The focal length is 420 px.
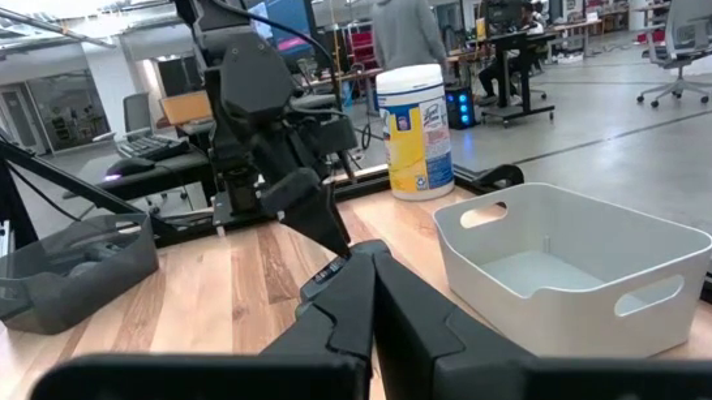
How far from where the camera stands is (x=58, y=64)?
12.852 ft

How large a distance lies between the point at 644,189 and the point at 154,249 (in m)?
2.62

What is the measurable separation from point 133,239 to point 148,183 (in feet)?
1.44

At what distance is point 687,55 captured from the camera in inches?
141.81

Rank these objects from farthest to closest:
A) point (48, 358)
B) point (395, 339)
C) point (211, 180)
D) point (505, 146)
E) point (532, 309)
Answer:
point (505, 146), point (211, 180), point (48, 358), point (532, 309), point (395, 339)

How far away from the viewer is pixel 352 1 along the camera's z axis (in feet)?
14.31

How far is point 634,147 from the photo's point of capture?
9.993 feet

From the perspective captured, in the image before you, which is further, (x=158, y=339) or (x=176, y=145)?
(x=176, y=145)

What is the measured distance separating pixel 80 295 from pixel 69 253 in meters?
0.14

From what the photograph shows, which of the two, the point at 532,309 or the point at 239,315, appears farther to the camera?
the point at 239,315

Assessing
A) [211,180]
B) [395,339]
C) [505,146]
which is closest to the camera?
[395,339]

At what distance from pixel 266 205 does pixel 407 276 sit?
31.7 cm

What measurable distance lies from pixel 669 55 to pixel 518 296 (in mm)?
4360

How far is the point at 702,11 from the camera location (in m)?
3.55

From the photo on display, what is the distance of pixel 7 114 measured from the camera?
3798mm

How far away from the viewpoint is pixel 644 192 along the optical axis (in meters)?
2.38

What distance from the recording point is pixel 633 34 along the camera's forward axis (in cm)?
493.8

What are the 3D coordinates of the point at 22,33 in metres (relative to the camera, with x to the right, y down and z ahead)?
(-3.109, -1.559, 3.714)

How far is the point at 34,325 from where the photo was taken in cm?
47.7

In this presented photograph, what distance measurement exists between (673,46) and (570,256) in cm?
419.6

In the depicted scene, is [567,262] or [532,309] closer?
[532,309]

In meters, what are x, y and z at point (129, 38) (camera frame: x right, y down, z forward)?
(-2.293, -1.639, 4.109)

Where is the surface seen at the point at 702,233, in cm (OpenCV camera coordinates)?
(25.1, 2.5, 32.0)
